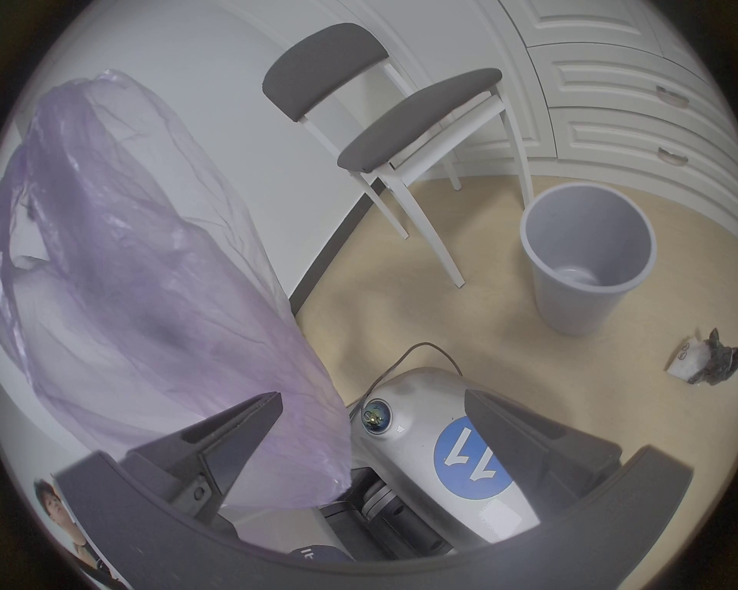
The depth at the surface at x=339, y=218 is 1.129 meters.
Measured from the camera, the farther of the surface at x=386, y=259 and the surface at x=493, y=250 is the surface at x=386, y=259.
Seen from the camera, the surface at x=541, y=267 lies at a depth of 0.225 meters.
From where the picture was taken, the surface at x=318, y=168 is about 0.960 meters away.
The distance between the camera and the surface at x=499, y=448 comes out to 0.056 meters.
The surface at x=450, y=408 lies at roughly 0.216 meters from the camera.
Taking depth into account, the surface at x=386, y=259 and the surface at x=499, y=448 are 0.831 meters apart.
